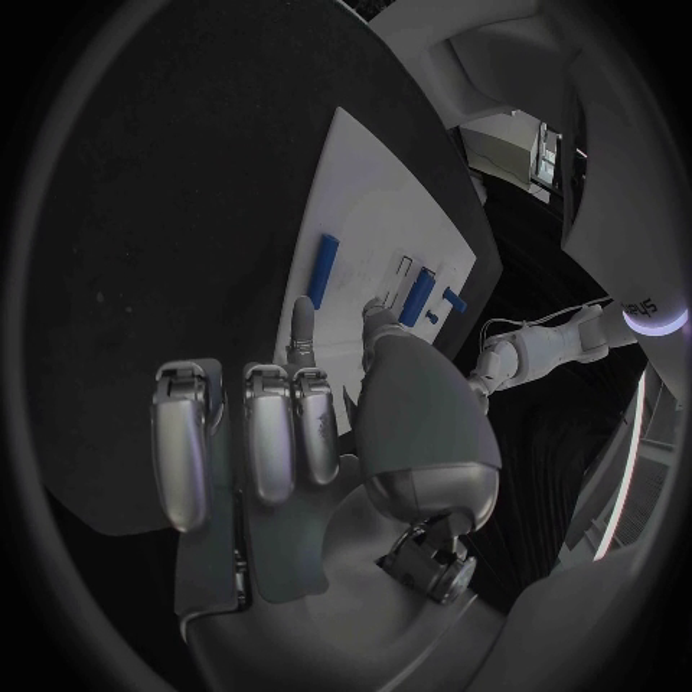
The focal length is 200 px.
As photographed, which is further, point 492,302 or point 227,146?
point 492,302

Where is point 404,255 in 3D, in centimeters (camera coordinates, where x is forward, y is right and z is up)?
(19.4, 6.8, 7.7)

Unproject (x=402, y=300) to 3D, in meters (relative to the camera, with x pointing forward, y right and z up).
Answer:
(0.230, 0.076, 0.044)

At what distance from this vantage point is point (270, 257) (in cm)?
13.5

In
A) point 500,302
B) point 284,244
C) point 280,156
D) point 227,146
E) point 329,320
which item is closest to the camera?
point 227,146

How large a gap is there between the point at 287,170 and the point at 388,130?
0.092m

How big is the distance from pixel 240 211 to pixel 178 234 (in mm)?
42

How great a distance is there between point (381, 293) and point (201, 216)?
18.9 centimetres

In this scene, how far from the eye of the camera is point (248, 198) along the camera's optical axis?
0.104 m

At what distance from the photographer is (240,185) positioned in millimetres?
97

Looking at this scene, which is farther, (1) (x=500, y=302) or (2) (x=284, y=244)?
(1) (x=500, y=302)

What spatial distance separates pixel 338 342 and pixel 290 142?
168 millimetres

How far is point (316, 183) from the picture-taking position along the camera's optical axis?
0.119 metres

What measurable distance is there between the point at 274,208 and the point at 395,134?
0.384 feet

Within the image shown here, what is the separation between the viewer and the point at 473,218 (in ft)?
0.877

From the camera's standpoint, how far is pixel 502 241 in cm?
99.4

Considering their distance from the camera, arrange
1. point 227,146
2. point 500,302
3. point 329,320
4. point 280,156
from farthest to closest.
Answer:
point 500,302 > point 329,320 > point 280,156 > point 227,146

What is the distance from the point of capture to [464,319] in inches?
20.16

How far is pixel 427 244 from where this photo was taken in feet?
0.734

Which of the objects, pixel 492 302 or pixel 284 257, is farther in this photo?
pixel 492 302

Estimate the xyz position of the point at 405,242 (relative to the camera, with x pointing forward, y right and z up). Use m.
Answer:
(0.201, 0.073, 0.092)

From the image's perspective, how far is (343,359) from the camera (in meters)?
0.229

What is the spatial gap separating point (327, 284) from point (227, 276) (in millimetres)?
87
